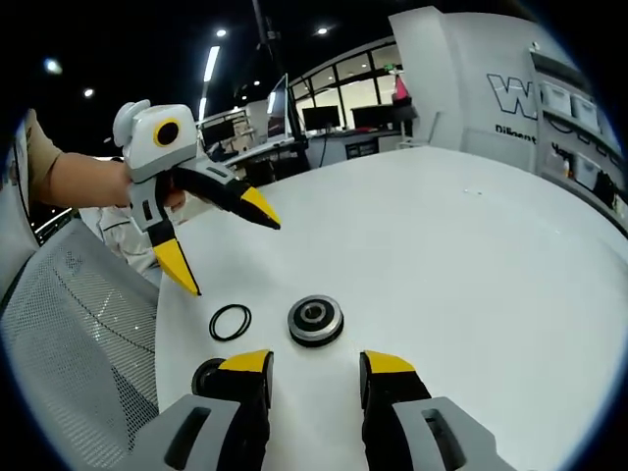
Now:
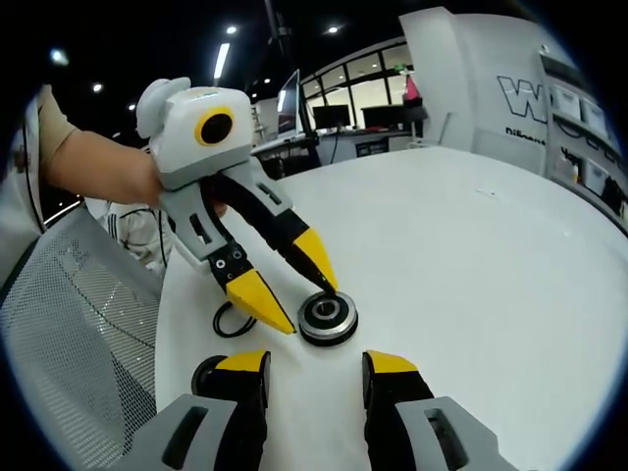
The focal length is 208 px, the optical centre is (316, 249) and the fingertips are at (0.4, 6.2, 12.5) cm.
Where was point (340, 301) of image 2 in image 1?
[326, 305]
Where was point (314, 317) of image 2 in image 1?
[302, 320]
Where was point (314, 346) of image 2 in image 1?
[304, 348]
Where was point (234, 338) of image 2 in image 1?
[229, 341]
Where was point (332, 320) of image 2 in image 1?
[319, 322]
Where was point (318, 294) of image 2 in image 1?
[306, 299]
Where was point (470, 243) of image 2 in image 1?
[457, 244]
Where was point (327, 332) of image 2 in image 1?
[315, 333]
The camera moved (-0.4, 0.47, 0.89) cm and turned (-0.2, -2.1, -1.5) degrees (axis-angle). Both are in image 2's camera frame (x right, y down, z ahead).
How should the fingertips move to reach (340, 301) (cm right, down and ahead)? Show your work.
Same point in image 1: (326, 305)
Lens distortion: small
Corrected for the turn = (326, 305) rotated by (0.2, 2.1, 1.5) degrees = (332, 305)
Shift in x = 332 - 340 = -8 px, too small to triangulate
Depth ≈ 14.4 cm
Right of the camera = (x - centre x) · depth / focal length = (340 - 316) · 14.4 / 208 = 1.7 cm
Down from the camera = (y - centre y) · depth / focal length = (301 - 249) · 14.4 / 208 = 3.6 cm
Offset = (right, down, depth) - fingertips = (1.7, 3.6, 14.4) - (0.4, 6.2, 12.5) = (1.3, -2.6, 1.9) cm
Between the fingers? no
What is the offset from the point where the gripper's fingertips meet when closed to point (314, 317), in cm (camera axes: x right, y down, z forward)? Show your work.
Same point in image 1: (302, 320)
Lens distortion: small
Corrected for the turn = (302, 320) rotated by (0.2, 2.1, 1.5) degrees = (308, 319)
Shift in x = 308 - 314 = -6 px, too small to triangulate
Depth ≈ 13.7 cm
Right of the camera = (x - centre x) · depth / focal length = (314 - 316) · 13.7 / 208 = -0.1 cm
Down from the camera = (y - centre y) · depth / focal length = (317 - 249) · 13.7 / 208 = 4.5 cm
Offset = (right, down, depth) - fingertips = (-0.1, 4.5, 13.7) - (0.4, 6.2, 12.5) = (-0.5, -1.7, 1.2) cm
Between the fingers? maybe
